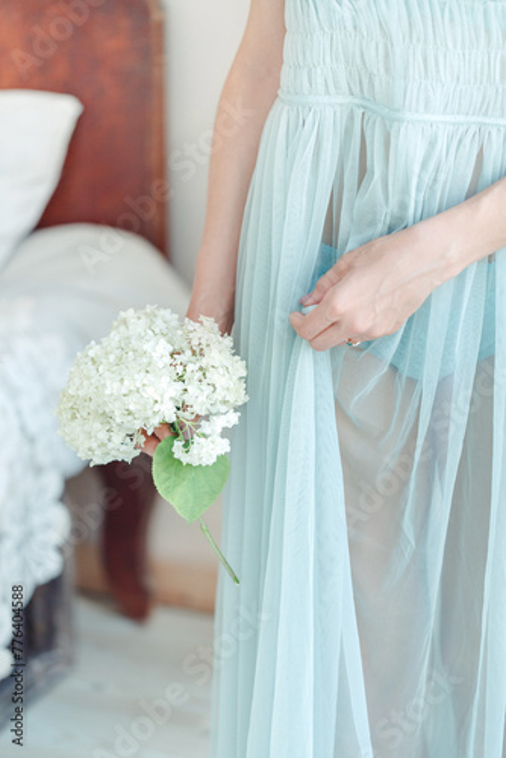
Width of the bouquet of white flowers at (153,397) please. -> 156 mm
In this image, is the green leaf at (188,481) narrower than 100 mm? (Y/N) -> Y
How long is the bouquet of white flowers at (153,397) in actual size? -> 242 mm
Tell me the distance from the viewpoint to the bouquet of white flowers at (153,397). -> 976 mm
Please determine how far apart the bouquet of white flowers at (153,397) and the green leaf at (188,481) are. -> 82 mm
